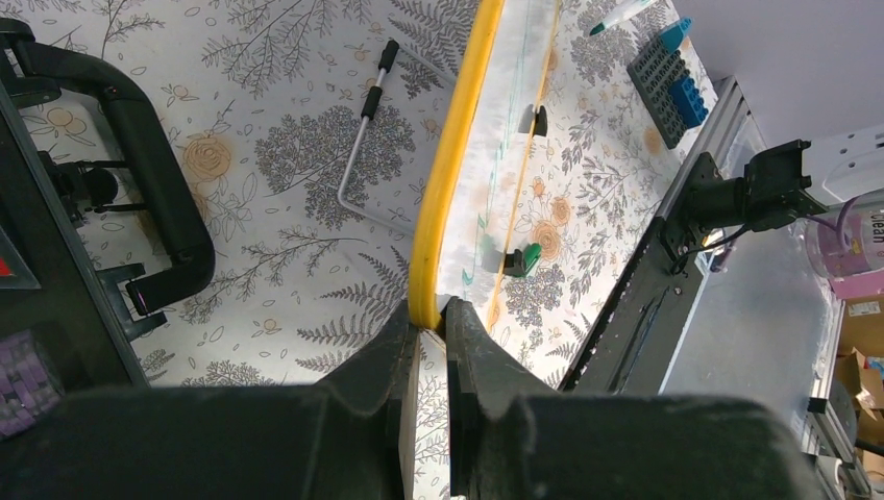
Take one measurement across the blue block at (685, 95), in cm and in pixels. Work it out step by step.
Real size ≈ 6.6 cm
Endpoints: (678, 80), (699, 124)
Apparent size = √((699 − 678)² + (124 − 80)²) = 49 px
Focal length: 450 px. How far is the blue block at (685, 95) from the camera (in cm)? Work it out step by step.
Depth = focal length × real size / apparent size = 450 × 6.6 / 49 = 60.6 cm
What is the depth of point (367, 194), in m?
0.347
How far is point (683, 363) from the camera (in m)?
0.569
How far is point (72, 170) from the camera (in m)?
0.205
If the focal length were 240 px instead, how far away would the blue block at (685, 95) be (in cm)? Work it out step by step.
Depth = focal length × real size / apparent size = 240 × 6.6 / 49 = 32.3 cm
